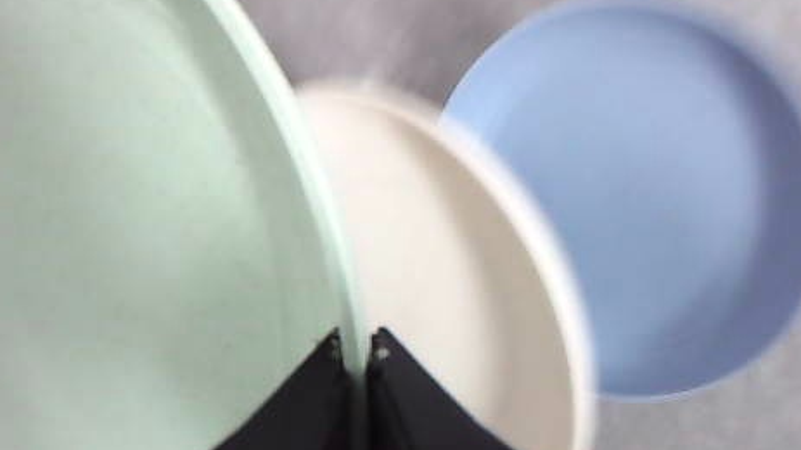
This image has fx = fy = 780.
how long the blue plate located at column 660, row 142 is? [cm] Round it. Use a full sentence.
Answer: A ruler laid along the blue plate located at column 660, row 142 would read about 18 centimetres.
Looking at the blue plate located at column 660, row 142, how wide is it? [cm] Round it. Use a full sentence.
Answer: For the blue plate located at column 660, row 142, the width is 13 centimetres.
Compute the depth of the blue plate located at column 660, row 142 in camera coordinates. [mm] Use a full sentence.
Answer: In camera coordinates, the blue plate located at column 660, row 142 has a depth of 380 millimetres.
